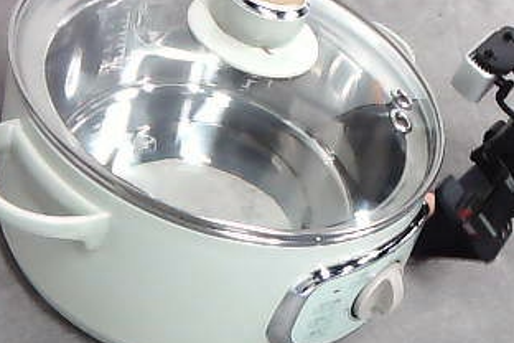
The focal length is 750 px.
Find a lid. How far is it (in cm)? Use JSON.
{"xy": [249, 60], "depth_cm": 37.2}
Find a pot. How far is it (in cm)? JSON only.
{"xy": [208, 276], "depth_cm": 35.8}
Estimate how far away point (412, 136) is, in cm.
45.3
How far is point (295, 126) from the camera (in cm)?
52.1
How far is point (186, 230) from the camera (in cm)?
33.8
